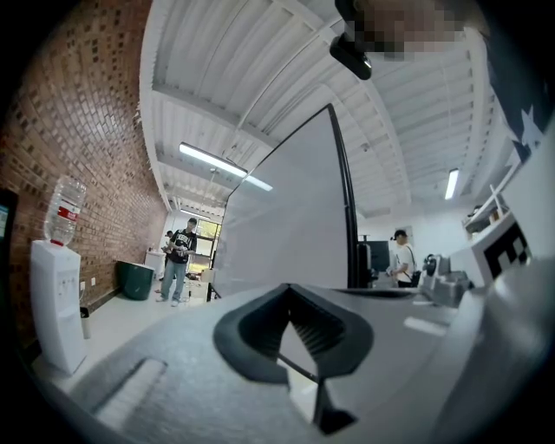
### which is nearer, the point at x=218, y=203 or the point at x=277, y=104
point at x=277, y=104

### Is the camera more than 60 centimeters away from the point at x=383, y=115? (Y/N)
Y

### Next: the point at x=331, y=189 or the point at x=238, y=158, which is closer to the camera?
point at x=331, y=189

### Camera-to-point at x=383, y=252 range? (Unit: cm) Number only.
212.3

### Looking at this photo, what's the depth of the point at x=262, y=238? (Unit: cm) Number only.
54.0

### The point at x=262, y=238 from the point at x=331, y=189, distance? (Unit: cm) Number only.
33.8

